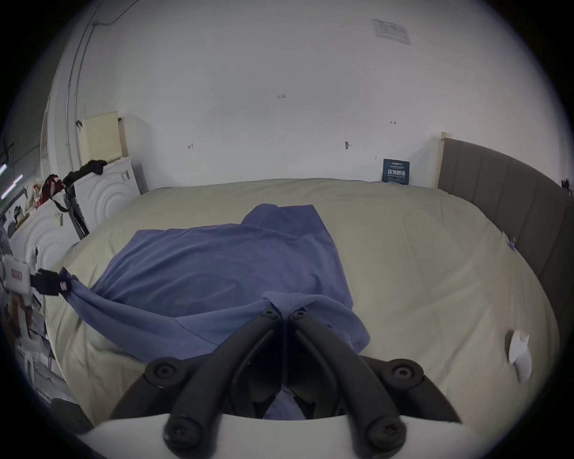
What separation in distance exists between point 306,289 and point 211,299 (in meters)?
0.156

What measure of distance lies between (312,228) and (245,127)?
79.2cm

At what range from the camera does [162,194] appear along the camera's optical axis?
88.9 centimetres

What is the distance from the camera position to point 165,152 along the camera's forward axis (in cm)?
97.2

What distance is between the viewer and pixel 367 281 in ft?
0.899

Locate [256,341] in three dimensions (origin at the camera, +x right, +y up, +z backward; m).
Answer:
(-0.014, -0.051, -0.067)

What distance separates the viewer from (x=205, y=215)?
1.817ft

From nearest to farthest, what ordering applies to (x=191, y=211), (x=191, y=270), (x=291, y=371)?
1. (x=291, y=371)
2. (x=191, y=270)
3. (x=191, y=211)

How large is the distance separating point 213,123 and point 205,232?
813mm

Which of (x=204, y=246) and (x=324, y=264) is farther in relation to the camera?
(x=204, y=246)

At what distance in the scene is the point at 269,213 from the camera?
16.40 inches

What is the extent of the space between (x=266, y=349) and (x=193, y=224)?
51.9 centimetres

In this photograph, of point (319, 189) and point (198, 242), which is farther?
point (319, 189)

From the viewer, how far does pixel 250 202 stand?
62.1cm

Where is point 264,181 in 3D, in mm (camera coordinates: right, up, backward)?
(-122, 254, -866)

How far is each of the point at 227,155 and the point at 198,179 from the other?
298 millimetres

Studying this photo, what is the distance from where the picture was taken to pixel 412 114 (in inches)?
24.79

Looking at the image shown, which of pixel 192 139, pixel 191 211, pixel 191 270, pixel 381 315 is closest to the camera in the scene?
pixel 381 315

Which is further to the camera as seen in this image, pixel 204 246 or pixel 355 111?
pixel 355 111

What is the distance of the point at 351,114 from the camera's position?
0.721 metres

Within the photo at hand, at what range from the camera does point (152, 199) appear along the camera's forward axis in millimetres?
830

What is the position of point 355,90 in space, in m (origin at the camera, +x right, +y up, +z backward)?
(0.353, 0.728, -0.643)

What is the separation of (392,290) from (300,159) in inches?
32.42
